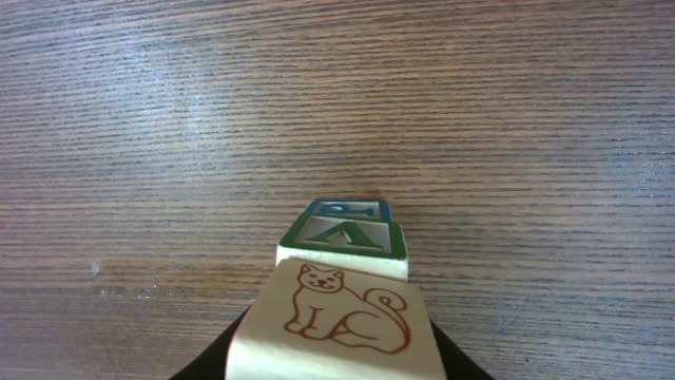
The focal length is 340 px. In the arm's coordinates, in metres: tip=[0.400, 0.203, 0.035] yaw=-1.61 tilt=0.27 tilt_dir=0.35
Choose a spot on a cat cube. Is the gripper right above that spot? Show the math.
Cat cube: at (336, 310)
Going straight down, the gripper lands at: (345, 255)
Offset right in the picture ≈ 0.003 m
Offset up in the picture ≈ 0.015 m, ignoring height (the point only appears below the landing spot because of the viewpoint)
Picture right, in the arm's axes = (cos(yaw), sin(yaw)) = (cos(-1.61), sin(-1.61)) = (-0.039, -0.999)
Picture up, in the arm's axes = (-sin(yaw), cos(yaw)) = (0.999, -0.039)
Move = offset right × picture right + offset up × picture up = 0.003 × (-0.039, -0.999) + 0.015 × (0.999, -0.039) = (0.015, -0.004) m
New position = tip + move = (0.400, 0.203) + (0.015, -0.004) = (0.415, 0.199) m
Distance to move = √(0.015² + (-0.004)²) = 0.016 m
Lined up (within 0.02 m)? 0.016 < 0.02, so yes
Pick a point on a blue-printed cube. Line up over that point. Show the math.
Blue-printed cube: at (350, 207)
Going straight down, the gripper lands at: (345, 255)
Offset right in the picture ≈ 0.002 m
Offset up in the picture ≈ 0.023 m
Picture right, in the arm's axes = (cos(yaw), sin(yaw)) = (cos(-1.61), sin(-1.61)) = (-0.039, -0.999)
Picture up, in the arm's axes = (-sin(yaw), cos(yaw)) = (0.999, -0.039)
Move = offset right × picture right + offset up × picture up = 0.002 × (-0.039, -0.999) + 0.023 × (0.999, -0.039) = (0.023, -0.003) m
New position = tip + move = (0.400, 0.203) + (0.023, -0.003) = (0.423, 0.200) m
Distance to move = √(0.023² + (-0.003)²) = 0.023 m
Lined up to begin with (within 0.02 m)? 0.023 ≥ 0.02, so no
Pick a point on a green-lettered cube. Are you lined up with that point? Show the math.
Green-lettered cube: at (343, 234)
Going straight down, the gripper lands at: (345, 255)
Offset right in the picture ≈ 0.002 m
Offset up in the picture ≈ 0.021 m
Picture right, in the arm's axes = (cos(yaw), sin(yaw)) = (cos(-1.61), sin(-1.61)) = (-0.039, -0.999)
Picture up, in the arm's axes = (-sin(yaw), cos(yaw)) = (0.999, -0.039)
Move = offset right × picture right + offset up × picture up = 0.002 × (-0.039, -0.999) + 0.021 × (0.999, -0.039) = (0.021, -0.003) m
New position = tip + move = (0.400, 0.203) + (0.021, -0.003) = (0.421, 0.200) m
Distance to move = √(0.021² + (-0.003)²) = 0.021 m
Lined up (within 0.02 m)? 0.021 ≥ 0.02, so no
